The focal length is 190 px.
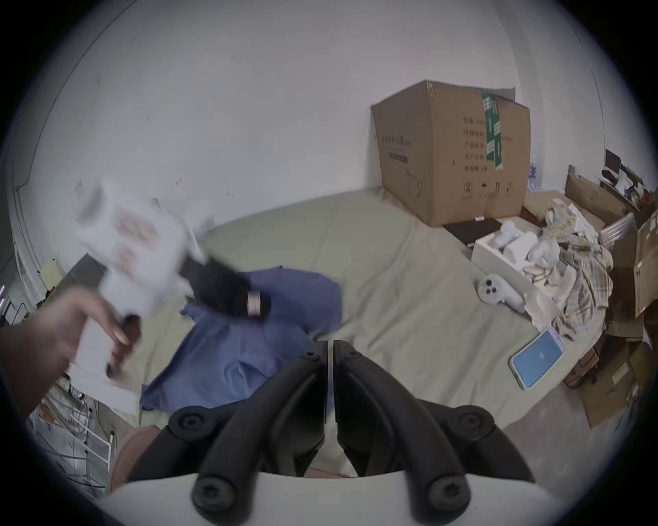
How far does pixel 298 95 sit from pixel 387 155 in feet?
1.929

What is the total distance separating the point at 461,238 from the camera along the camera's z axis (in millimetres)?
537

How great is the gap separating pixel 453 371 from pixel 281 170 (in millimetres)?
1171

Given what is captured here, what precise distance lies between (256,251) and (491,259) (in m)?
0.759

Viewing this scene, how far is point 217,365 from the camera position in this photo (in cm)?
34.0

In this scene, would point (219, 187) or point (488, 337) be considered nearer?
point (488, 337)

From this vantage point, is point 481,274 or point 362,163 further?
point 362,163

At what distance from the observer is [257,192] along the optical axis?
3.573ft

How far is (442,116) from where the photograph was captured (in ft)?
1.323

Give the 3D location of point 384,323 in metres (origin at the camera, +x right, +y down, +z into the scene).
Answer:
(0.110, 0.120, 0.363)

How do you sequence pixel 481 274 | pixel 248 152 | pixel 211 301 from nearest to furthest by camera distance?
pixel 211 301, pixel 481 274, pixel 248 152

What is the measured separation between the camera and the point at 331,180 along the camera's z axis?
3.586 feet

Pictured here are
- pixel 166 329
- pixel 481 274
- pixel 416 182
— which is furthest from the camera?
pixel 416 182

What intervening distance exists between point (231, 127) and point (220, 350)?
44.08 inches

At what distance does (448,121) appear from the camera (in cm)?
41.0

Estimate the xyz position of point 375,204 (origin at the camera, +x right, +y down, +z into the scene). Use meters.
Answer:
(0.219, -0.275, 0.869)

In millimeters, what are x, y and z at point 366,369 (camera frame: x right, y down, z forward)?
(16, 46, 75)

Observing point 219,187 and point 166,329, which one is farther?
point 219,187

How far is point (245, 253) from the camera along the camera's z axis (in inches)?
28.23

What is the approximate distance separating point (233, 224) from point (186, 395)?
990 millimetres

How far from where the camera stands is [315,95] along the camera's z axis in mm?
792

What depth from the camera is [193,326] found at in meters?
0.441

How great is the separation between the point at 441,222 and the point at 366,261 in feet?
1.132
